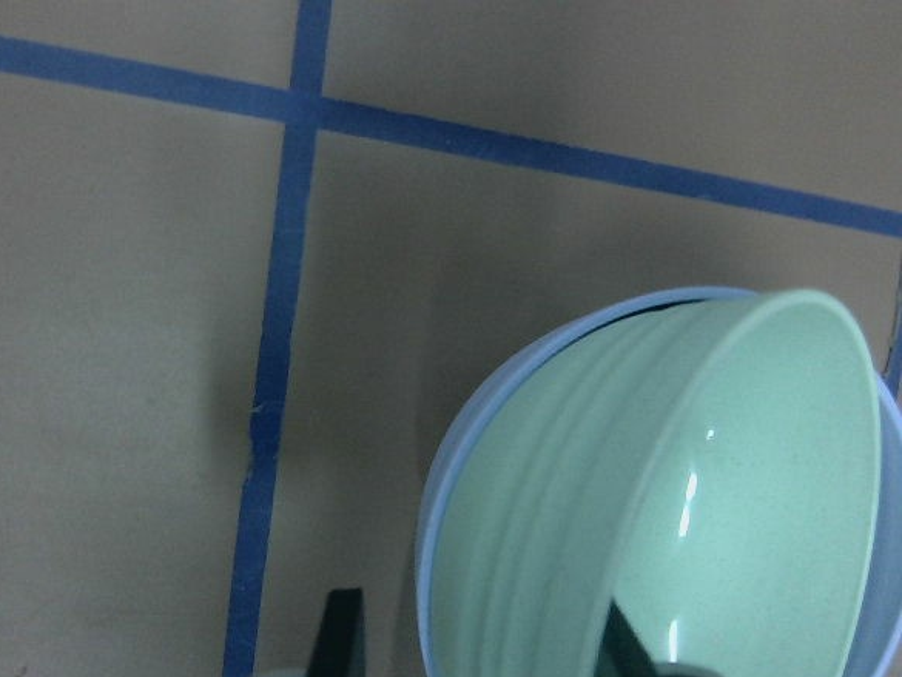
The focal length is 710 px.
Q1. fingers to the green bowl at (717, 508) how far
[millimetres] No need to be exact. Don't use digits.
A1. One hundred twenty-six millimetres

